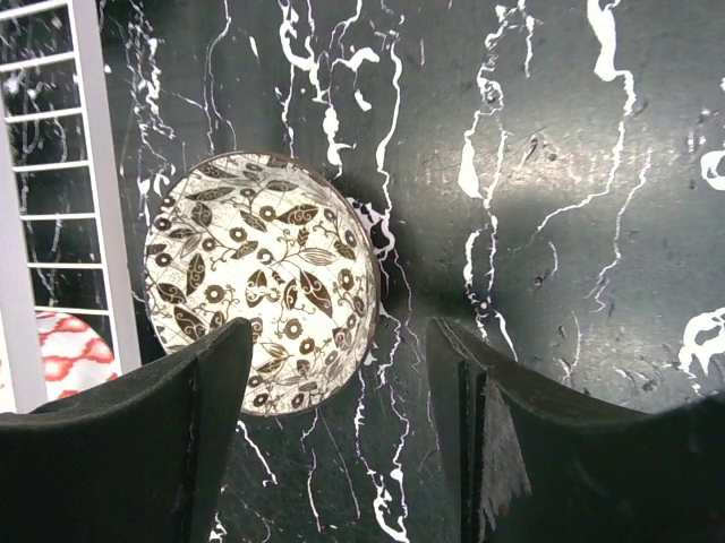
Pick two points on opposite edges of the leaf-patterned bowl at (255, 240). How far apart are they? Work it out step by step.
True size ~ 11.3 cm
Opposite edges: (164, 200), (362, 357)
Size in the image = sqrt((362 - 164)**2 + (357 - 200)**2) = 253 px
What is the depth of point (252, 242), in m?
0.24
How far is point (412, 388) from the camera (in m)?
0.24
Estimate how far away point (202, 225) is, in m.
0.22
